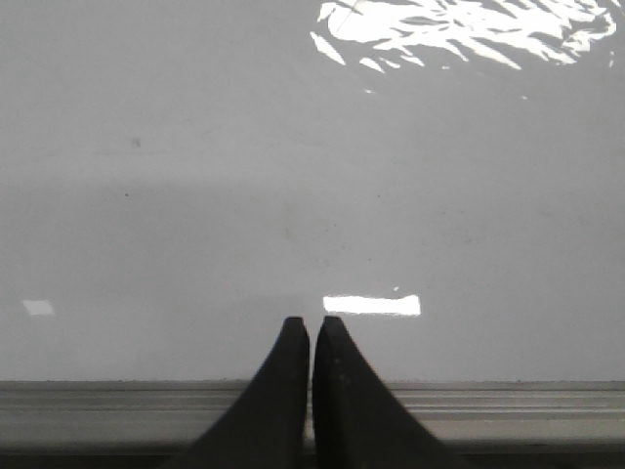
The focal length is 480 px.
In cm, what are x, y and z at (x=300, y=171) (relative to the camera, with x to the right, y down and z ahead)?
(-0.4, -1.4, 15.7)

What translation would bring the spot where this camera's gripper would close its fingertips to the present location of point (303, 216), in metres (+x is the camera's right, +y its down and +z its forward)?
(-0.003, -0.033, 0.039)

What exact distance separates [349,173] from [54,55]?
104 mm

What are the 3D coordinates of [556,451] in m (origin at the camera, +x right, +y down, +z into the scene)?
(0.076, 0.074, 0.152)

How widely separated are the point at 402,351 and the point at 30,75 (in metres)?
0.149

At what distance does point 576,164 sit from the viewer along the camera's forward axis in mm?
162

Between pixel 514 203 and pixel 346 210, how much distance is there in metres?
0.056

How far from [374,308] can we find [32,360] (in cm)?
10.5

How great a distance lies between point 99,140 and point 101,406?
0.082 meters

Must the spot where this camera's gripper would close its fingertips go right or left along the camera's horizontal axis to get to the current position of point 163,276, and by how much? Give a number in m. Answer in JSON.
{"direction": "left", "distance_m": 0.046}

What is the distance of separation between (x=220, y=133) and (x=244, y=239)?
0.036 metres

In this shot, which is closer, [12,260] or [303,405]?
[303,405]

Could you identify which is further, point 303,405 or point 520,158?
point 520,158

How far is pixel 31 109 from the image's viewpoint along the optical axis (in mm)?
156

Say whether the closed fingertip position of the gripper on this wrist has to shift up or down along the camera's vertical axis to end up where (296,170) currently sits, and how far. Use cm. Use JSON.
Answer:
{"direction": "up", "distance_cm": 4.8}

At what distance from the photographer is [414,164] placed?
0.159 metres

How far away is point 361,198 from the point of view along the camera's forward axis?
15.7 cm

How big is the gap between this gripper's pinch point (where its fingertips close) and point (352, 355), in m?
0.025

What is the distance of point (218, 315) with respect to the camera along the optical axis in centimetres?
15.1

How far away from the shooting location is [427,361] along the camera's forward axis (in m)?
0.154

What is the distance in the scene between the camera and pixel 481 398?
155 millimetres

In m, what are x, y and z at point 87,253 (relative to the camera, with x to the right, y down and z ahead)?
(-0.070, 0.012, 0.150)

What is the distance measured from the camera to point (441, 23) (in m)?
0.167

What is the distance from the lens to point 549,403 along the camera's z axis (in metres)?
0.156

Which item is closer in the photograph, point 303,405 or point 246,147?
point 303,405
